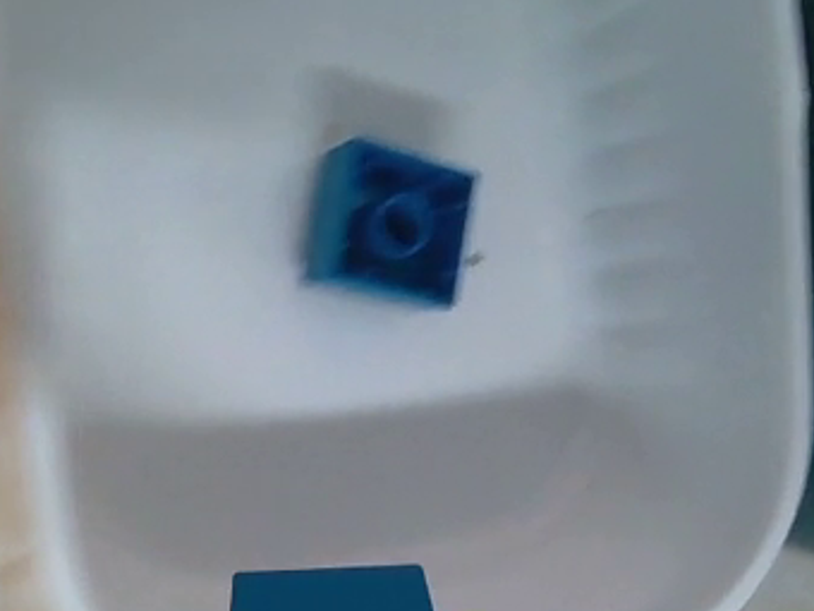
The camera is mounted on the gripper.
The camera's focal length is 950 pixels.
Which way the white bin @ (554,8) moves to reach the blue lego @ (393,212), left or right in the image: left.
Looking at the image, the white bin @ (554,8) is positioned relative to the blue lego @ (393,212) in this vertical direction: up.
